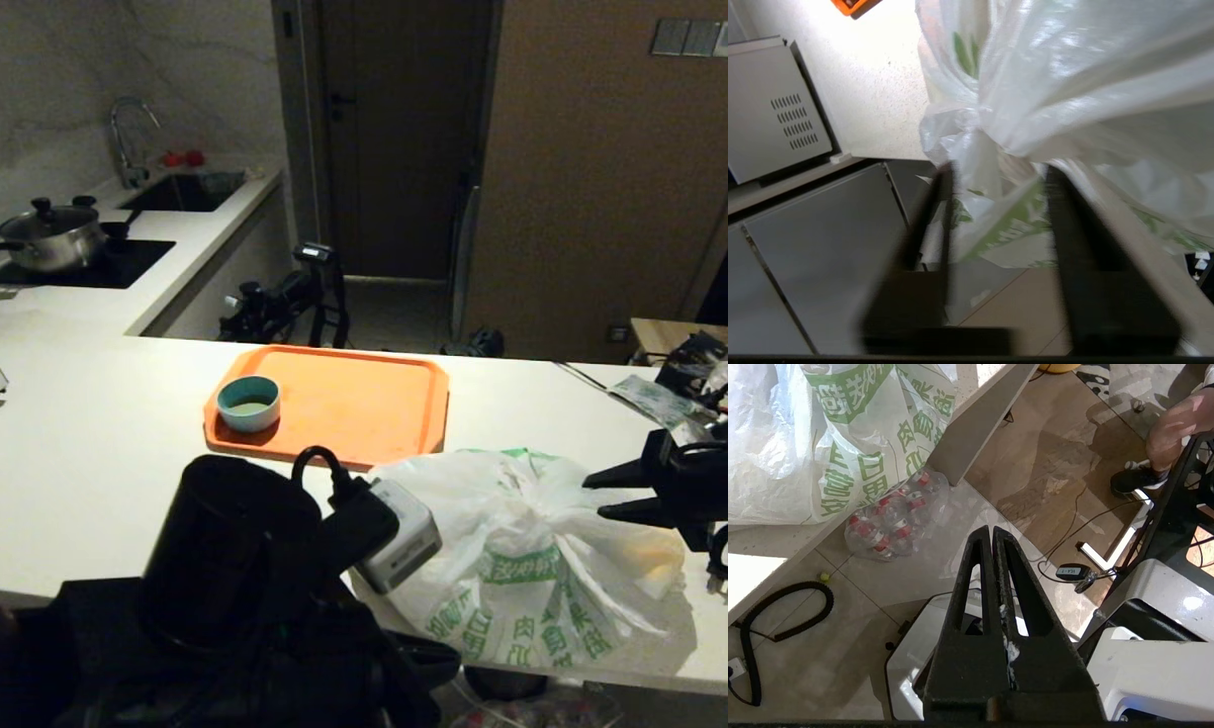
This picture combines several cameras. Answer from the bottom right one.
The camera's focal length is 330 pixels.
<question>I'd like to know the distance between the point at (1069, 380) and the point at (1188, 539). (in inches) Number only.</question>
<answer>57.1</answer>
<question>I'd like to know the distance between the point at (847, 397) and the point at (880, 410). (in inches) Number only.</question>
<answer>1.2</answer>
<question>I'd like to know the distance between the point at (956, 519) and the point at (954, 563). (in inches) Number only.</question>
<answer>6.9</answer>
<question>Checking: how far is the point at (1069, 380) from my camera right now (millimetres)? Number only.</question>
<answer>1582</answer>
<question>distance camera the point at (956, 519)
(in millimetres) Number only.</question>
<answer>1295</answer>
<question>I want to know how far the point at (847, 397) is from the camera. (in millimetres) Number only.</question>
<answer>237</answer>
